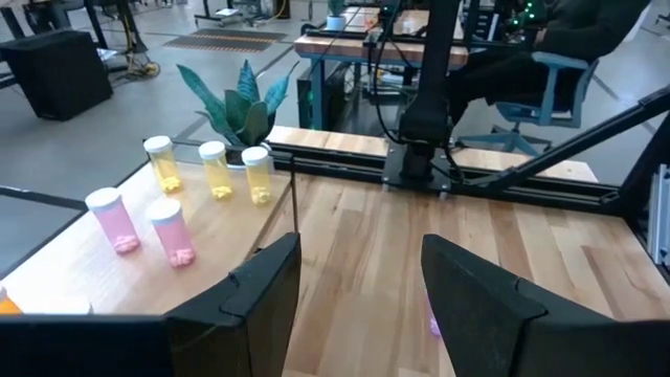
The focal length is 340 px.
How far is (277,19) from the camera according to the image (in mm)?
5544

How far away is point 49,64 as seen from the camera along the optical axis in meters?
2.533

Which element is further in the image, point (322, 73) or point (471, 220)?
point (322, 73)

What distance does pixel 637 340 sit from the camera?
0.040 meters

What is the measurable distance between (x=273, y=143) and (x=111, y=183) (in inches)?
72.44

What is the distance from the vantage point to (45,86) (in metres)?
2.547

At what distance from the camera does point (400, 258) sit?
516 millimetres

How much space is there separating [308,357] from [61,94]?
10.705ft

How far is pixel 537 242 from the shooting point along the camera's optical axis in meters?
0.540

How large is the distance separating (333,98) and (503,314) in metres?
2.194

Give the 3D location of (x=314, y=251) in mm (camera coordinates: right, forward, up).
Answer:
(-35, 526, -94)

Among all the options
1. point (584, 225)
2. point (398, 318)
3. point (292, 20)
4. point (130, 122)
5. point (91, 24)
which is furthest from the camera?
point (292, 20)

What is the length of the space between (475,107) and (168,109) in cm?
262.1

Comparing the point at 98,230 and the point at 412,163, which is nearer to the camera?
the point at 98,230

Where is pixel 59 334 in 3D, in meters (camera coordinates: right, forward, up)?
(-0.028, 0.034, -0.014)

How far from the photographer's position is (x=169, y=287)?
0.291 metres

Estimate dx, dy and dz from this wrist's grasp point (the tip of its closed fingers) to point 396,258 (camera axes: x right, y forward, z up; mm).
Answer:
(80, 406, -83)

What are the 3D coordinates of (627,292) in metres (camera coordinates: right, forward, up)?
(0.400, 0.462, -0.140)

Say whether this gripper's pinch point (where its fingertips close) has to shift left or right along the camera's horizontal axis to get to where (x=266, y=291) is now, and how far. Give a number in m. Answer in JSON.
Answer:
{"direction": "left", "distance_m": 0.024}

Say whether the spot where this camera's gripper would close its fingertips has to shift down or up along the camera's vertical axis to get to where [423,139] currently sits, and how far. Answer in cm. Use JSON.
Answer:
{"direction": "up", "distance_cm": 11.0}

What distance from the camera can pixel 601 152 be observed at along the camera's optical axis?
223.6 centimetres

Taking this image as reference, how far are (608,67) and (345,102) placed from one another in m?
3.331

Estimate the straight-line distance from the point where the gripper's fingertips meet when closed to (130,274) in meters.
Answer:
0.280

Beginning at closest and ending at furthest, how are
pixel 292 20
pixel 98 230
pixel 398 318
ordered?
pixel 98 230 → pixel 398 318 → pixel 292 20

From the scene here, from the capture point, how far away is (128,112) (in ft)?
9.488

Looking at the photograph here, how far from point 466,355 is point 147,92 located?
3.781 m

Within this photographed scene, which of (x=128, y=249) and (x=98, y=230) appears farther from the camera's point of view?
(x=98, y=230)
